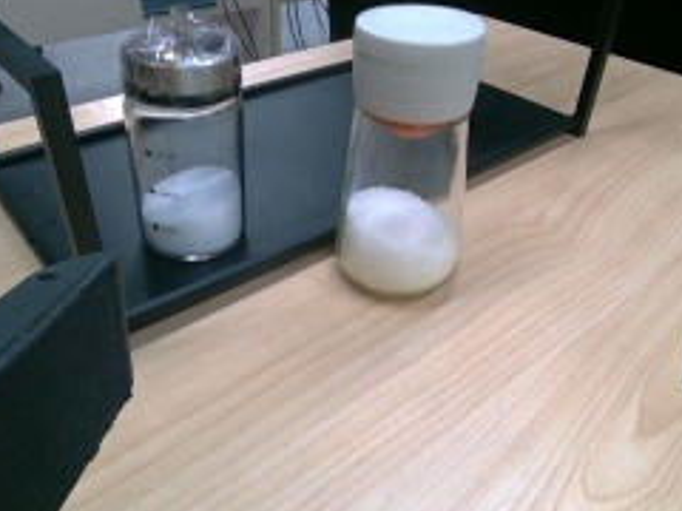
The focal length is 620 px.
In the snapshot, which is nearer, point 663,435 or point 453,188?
point 663,435

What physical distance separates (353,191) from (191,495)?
0.508ft

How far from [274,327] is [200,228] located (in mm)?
65

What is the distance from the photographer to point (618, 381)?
28.0 centimetres

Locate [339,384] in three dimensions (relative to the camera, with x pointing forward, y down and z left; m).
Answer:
(0.275, 0.057, 0.001)

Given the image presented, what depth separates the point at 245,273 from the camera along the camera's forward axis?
321 mm

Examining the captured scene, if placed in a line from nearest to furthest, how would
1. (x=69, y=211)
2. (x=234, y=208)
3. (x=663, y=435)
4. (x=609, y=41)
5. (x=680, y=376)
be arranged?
(x=69, y=211) → (x=663, y=435) → (x=680, y=376) → (x=234, y=208) → (x=609, y=41)

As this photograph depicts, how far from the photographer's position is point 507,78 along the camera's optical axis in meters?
0.586

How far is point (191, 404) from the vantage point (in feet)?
0.862

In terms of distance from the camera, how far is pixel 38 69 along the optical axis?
204mm

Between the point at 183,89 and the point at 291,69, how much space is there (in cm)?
33.9

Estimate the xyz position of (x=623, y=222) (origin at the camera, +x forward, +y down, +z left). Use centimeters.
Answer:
(38.7, -2.1, -17.8)

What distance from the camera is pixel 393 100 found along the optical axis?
0.258 meters

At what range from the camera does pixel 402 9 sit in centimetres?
27.6

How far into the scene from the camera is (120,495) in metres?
0.228

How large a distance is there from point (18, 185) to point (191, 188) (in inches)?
5.75

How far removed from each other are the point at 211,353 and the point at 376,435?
0.283ft

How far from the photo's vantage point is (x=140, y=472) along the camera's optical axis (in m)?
0.236

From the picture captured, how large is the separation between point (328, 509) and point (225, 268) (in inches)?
5.27

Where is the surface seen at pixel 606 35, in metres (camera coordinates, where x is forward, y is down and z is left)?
(0.431, -0.156, -0.188)

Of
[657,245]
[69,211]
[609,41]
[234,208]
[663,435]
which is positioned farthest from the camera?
[609,41]

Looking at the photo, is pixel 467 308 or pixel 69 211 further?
pixel 467 308
